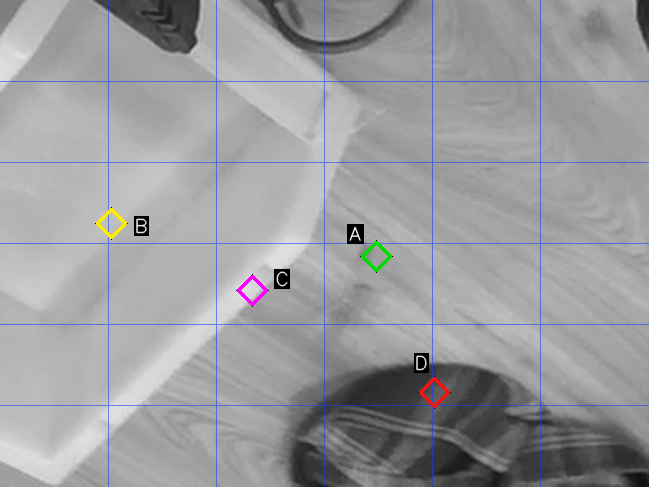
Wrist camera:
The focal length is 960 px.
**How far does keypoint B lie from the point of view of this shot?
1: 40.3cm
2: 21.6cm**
1

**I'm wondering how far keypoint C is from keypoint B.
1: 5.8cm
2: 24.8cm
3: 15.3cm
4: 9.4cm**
4

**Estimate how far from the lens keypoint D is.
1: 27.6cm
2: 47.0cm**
2

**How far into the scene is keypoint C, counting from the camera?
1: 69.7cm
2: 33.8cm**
2

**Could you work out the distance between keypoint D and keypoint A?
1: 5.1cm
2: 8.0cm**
2

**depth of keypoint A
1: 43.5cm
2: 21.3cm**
1

